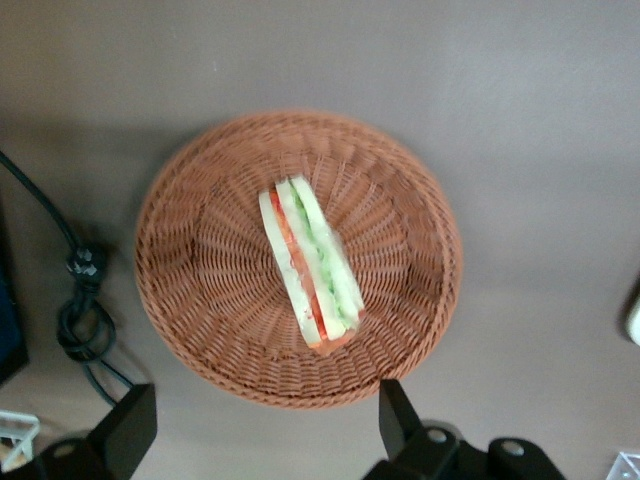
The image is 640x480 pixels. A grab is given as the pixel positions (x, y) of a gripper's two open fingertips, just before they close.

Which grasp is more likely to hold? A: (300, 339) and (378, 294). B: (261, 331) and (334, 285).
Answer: A

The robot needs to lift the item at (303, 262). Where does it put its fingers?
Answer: [[284, 326], [370, 273]]

